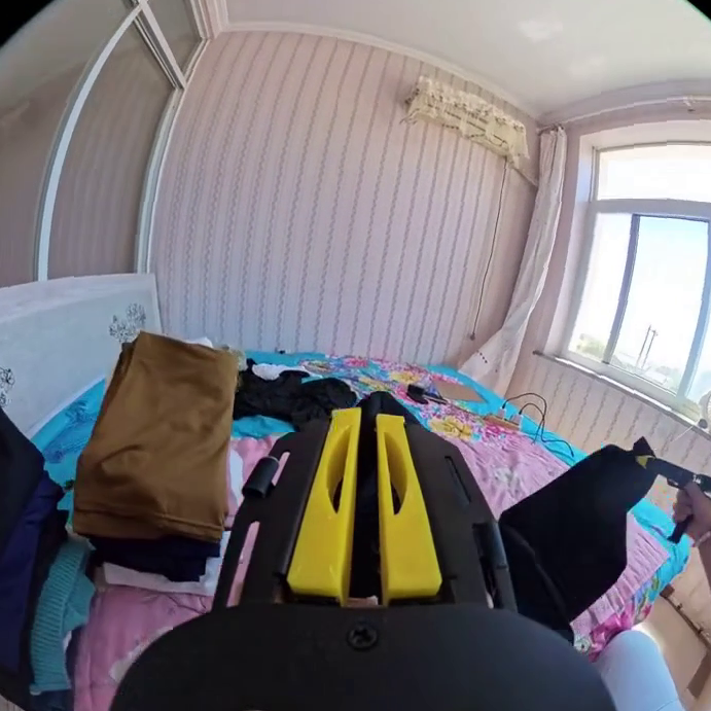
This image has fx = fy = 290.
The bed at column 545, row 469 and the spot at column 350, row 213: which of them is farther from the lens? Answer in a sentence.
The spot at column 350, row 213, it's more distant.

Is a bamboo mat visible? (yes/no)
No

